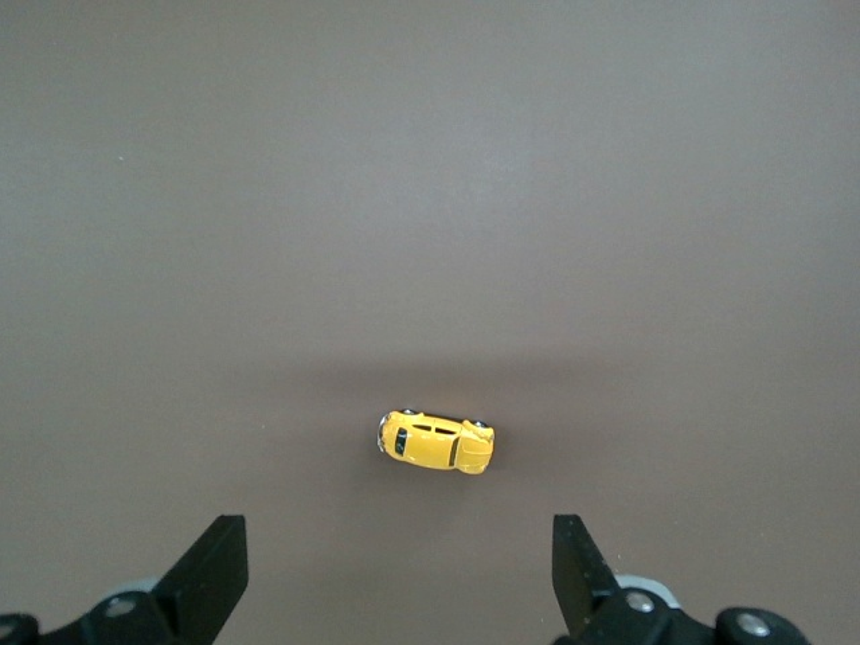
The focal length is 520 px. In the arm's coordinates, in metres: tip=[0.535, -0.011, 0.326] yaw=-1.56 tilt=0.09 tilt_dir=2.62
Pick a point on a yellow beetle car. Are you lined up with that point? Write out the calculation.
Yellow beetle car: pixel (437, 442)
Going straight down, the gripper lands at: (439, 335)
Error right in the image ≈ -0.003 m
Error up in the image ≈ -0.094 m
Image right, in the arm's axes = (cos(yaw), sin(yaw)) = (cos(-1.56), sin(-1.56)) = (0.011, -1.000)
Image up, in the arm's axes = (-sin(yaw), cos(yaw)) = (1.000, 0.011)
Move = error right × image right + error up × image up = -0.003 × (0.011, -1.000) + (-0.094) × (1.000, 0.011) = (-0.094, 0.002) m
Goal = tip + move = (0.535, -0.011) + (-0.094, 0.002) = (0.441, -0.009) m
Length of the move = √((-0.094)² + 0.002²) = 0.094 m
Lined up (within 0.02 m)? 0.094 ≥ 0.02, so no
